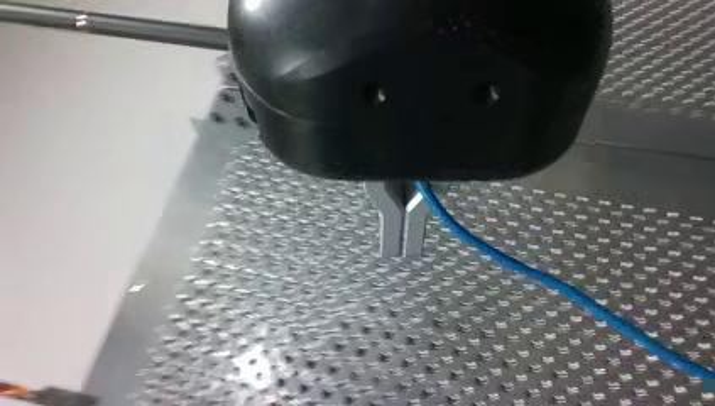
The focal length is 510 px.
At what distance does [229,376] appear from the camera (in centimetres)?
43.8

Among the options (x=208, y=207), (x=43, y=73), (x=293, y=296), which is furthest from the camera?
(x=43, y=73)

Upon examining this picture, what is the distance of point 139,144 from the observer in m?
0.611

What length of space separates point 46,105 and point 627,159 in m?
0.682

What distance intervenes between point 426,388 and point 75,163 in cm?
47.2

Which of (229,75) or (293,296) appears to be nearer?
(293,296)

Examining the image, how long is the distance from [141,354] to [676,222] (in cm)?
49.8

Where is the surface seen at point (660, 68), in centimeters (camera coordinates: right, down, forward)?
(32.5, -14.4, 55.5)

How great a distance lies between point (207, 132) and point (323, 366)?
291mm

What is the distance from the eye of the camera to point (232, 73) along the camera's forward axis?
0.610 metres

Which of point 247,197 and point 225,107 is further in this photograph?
point 225,107

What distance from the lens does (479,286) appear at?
0.455 metres

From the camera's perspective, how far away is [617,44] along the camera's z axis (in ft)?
1.890

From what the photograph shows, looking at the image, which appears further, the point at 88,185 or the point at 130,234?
the point at 88,185

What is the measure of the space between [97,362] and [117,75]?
15.28 inches

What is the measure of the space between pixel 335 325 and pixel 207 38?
0.446 m

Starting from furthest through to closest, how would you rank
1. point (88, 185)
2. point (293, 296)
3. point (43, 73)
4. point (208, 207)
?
point (43, 73)
point (88, 185)
point (208, 207)
point (293, 296)

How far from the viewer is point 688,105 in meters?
0.528

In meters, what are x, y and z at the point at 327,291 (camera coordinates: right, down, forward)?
(-0.028, 0.081, 0.468)

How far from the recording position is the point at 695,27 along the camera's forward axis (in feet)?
1.897

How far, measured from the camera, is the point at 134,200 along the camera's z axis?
566 mm

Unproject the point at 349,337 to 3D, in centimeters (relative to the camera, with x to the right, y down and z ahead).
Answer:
(-0.7, 11.7, 44.5)

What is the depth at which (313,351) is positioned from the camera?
1.453ft
